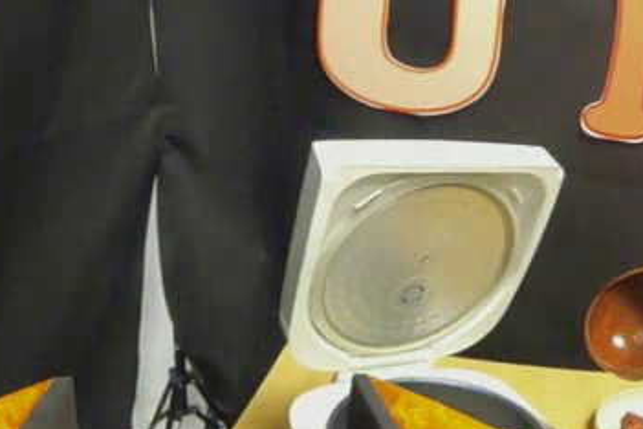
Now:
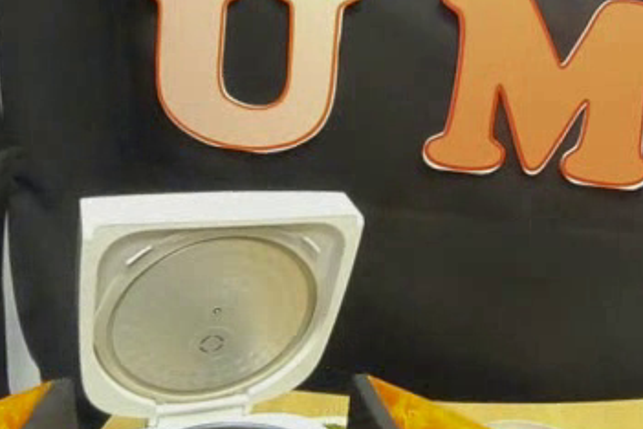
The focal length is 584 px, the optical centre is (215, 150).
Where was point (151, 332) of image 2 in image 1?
[359, 281]
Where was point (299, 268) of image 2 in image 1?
[503, 219]
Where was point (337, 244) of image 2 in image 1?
[539, 196]
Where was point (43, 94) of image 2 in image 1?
[200, 55]
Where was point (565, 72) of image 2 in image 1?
out of view
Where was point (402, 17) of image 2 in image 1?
out of view
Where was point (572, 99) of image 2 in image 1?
out of view
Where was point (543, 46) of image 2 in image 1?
out of view
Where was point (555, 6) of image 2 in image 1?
out of view
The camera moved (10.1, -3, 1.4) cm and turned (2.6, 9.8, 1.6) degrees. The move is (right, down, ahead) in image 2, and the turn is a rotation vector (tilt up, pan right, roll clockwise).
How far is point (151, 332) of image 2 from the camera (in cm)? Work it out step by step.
Same point in image 1: (359, 281)
Lens distortion: too large to triangulate
Estimated depth ≈ 47.4 cm
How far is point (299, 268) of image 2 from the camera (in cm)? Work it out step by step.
Same point in image 1: (503, 219)
Lens distortion: too large to triangulate
Estimated depth ≈ 48.9 cm
